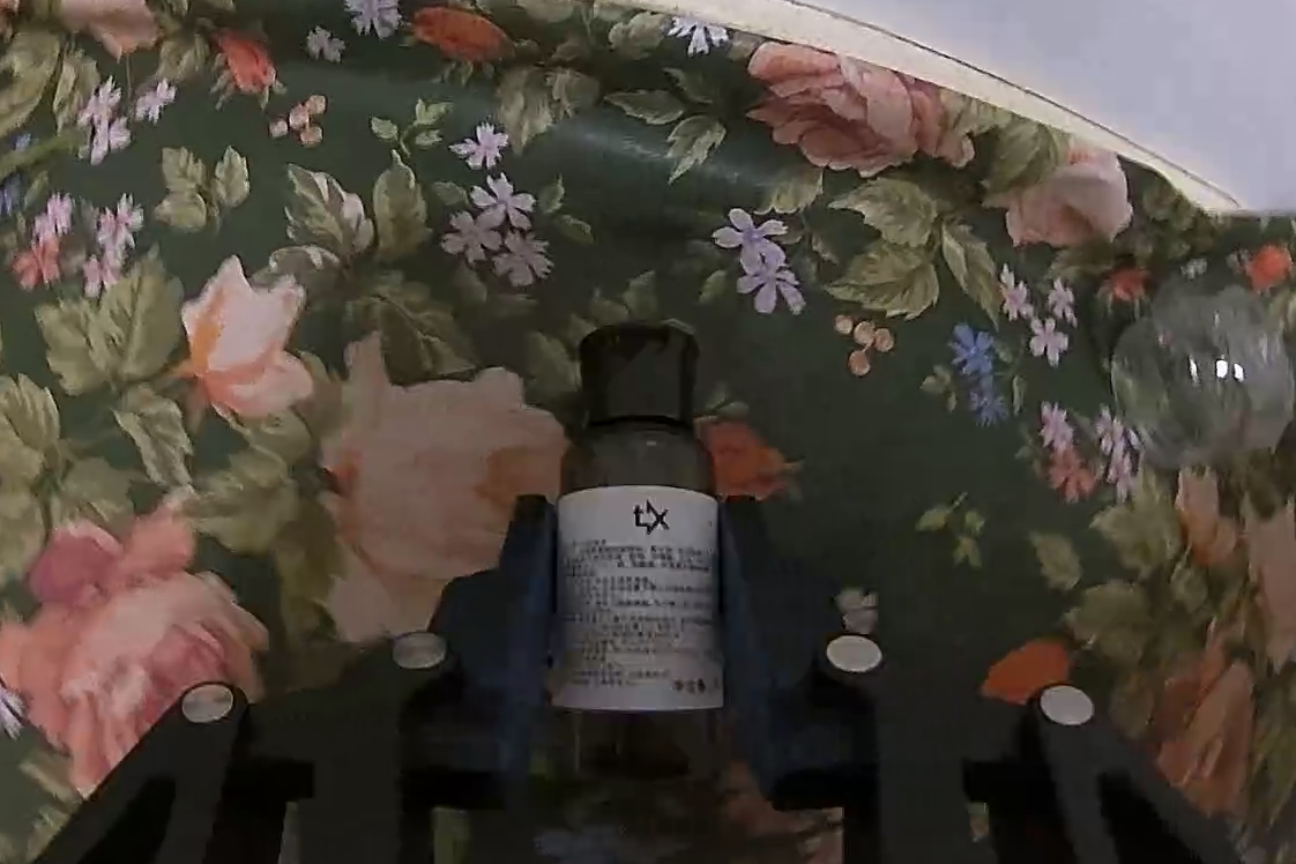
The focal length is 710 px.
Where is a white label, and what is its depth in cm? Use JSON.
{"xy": [640, 642], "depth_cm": 9.8}
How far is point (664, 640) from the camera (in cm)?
9.8
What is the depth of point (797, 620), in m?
0.089
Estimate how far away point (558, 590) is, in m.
0.107
